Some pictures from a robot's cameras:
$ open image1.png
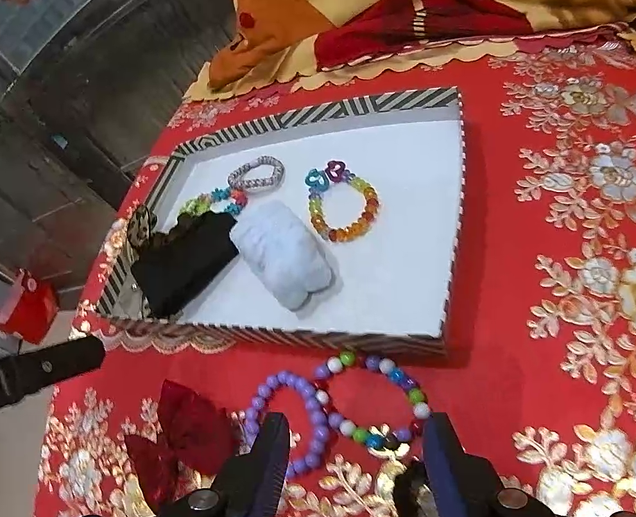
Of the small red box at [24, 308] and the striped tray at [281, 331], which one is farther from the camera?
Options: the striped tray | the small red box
the small red box
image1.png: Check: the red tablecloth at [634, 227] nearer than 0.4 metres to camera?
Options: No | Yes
Yes
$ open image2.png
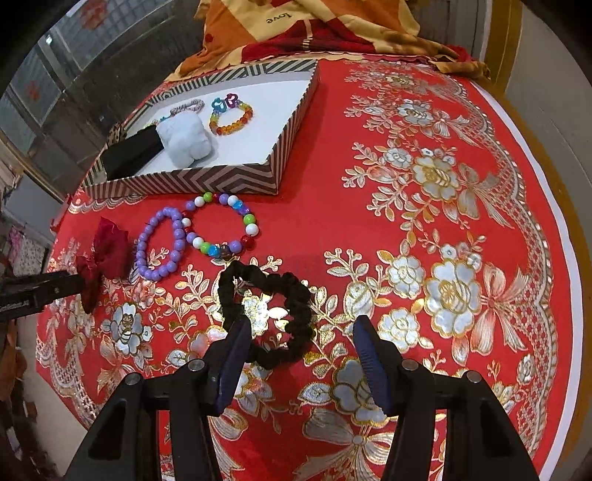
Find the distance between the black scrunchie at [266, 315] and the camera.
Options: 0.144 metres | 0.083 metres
0.144 metres
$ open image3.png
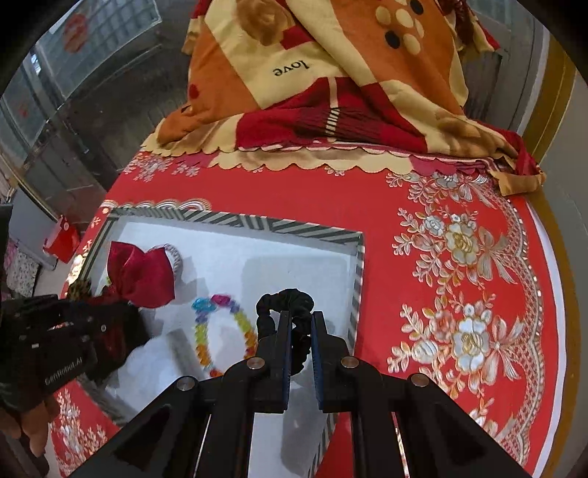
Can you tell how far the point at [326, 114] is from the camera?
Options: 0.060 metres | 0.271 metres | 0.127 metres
0.271 metres
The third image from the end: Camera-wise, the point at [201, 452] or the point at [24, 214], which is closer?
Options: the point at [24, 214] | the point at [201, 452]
the point at [201, 452]
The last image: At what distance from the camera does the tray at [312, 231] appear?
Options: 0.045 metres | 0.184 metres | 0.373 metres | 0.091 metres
0.184 metres
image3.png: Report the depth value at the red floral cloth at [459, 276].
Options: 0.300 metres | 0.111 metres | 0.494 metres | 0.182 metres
0.182 metres
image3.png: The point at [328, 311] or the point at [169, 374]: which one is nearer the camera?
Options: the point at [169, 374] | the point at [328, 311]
the point at [169, 374]
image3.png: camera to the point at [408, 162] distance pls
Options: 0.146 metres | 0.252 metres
0.252 metres
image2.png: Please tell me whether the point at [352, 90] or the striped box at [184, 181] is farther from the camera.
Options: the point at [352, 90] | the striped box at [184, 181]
the point at [352, 90]
